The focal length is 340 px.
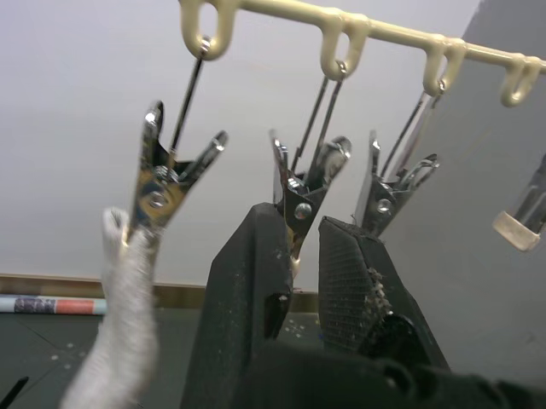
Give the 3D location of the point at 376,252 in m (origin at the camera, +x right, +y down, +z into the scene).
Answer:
(0.024, 0.011, 0.077)

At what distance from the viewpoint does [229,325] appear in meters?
0.062

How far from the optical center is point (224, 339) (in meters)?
0.061

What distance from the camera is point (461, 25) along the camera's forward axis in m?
0.713

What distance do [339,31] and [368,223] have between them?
12.2 centimetres

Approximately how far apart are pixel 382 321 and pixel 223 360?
30 mm

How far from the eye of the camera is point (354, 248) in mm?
78

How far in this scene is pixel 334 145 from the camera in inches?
6.79

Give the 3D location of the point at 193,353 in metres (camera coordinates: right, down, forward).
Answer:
(-0.015, 0.028, 0.062)

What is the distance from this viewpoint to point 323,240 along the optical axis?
96 mm

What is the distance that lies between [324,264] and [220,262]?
3.1cm

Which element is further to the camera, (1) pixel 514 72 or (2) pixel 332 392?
(1) pixel 514 72

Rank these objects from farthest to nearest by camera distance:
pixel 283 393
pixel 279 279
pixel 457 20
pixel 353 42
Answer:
pixel 457 20 → pixel 353 42 → pixel 279 279 → pixel 283 393

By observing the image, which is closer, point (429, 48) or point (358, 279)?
point (358, 279)

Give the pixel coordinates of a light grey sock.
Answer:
(124,332)

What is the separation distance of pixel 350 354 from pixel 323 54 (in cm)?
14.8

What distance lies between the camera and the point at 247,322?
62 millimetres

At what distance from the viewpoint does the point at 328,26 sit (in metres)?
0.161
